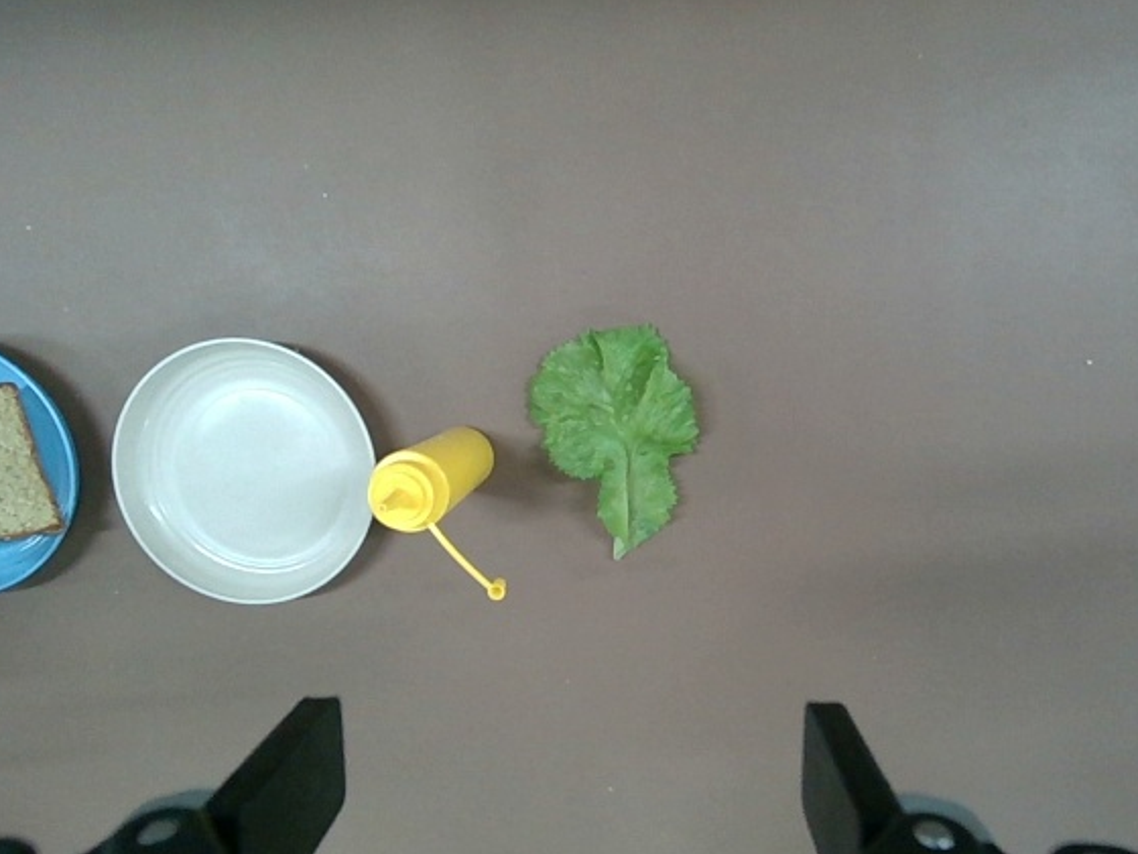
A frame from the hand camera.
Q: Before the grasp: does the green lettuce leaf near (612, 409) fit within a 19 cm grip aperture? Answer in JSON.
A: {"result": true}
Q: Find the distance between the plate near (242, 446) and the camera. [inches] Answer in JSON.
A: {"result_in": 23}
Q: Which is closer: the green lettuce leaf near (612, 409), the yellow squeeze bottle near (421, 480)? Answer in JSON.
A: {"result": "yellow squeeze bottle"}
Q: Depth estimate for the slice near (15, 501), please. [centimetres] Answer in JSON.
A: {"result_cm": 59}
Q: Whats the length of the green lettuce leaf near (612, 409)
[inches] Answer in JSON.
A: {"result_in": 6}
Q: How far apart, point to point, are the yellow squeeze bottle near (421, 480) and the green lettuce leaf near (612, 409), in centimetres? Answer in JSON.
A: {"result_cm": 17}
